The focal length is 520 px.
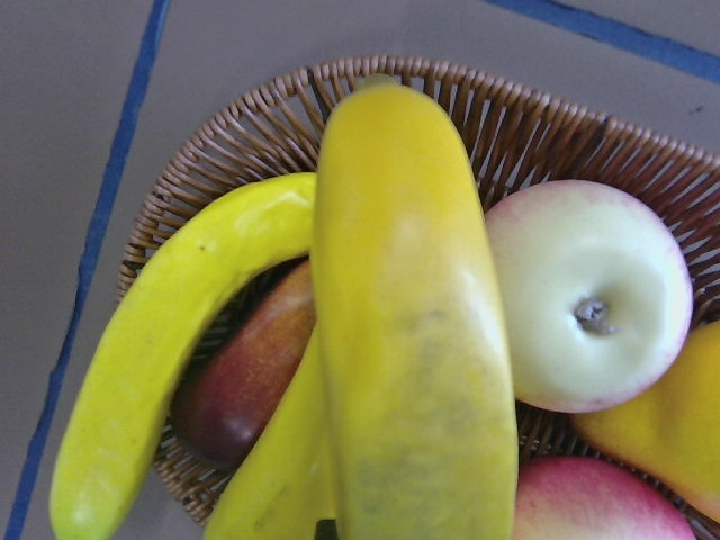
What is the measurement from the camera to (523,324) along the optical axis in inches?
6.45

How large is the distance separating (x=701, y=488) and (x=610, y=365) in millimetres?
57

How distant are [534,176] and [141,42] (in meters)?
0.20

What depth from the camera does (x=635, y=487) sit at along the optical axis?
0.622 feet

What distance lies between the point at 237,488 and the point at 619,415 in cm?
14.2

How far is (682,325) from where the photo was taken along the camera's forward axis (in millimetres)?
161

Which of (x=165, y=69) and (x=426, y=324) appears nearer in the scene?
(x=426, y=324)

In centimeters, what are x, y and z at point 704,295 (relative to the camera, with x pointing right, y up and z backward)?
(14.3, -1.1, -21.5)

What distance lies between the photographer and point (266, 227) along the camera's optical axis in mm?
205

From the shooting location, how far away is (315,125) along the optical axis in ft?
0.71

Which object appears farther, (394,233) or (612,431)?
(612,431)

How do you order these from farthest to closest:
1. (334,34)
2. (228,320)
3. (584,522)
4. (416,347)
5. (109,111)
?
(109,111) → (334,34) → (228,320) → (584,522) → (416,347)

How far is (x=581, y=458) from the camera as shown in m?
0.21

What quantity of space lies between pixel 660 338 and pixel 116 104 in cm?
25.9

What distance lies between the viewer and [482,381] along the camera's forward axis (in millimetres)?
100

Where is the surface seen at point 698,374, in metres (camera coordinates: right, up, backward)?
(0.113, -0.035, -0.173)

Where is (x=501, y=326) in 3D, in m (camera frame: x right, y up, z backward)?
(0.028, -0.012, -0.106)

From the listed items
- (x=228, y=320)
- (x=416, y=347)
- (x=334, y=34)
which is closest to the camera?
(x=416, y=347)

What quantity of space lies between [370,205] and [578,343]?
9.1cm

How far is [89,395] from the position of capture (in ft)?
0.64

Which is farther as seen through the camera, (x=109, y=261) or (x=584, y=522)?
(x=109, y=261)

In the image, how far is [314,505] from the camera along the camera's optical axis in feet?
0.54

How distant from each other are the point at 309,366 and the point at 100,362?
3.43 inches
